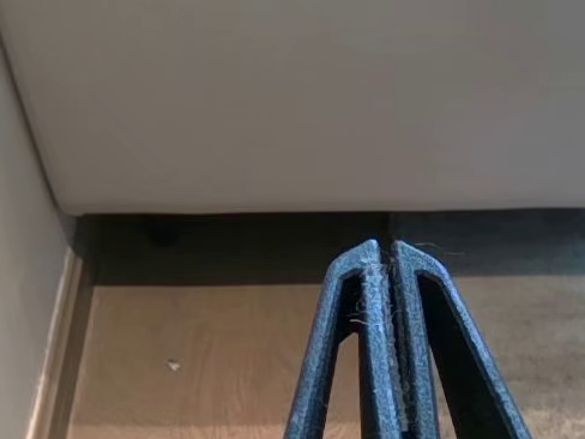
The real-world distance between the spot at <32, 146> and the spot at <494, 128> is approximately 48 cm.
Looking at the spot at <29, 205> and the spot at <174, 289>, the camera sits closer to the spot at <29, 205>.
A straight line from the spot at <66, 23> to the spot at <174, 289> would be 39 cm long.
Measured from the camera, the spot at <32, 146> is 84 cm away.
